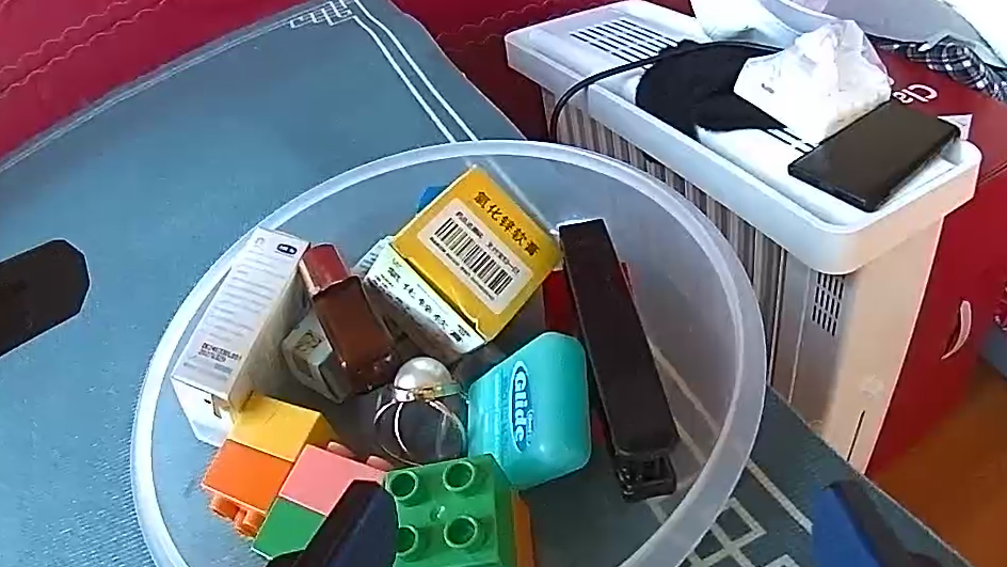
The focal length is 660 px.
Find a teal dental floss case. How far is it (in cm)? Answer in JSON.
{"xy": [531, 408], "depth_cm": 17.9}
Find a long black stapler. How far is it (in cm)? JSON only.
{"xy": [621, 356], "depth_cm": 18.1}
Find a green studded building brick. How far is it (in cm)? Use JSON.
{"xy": [450, 515], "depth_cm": 16.0}
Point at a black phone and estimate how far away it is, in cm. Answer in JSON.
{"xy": [872, 151], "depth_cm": 47.2}
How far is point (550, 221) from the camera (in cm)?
28.5
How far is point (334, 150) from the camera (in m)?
0.37
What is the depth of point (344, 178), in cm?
27.9
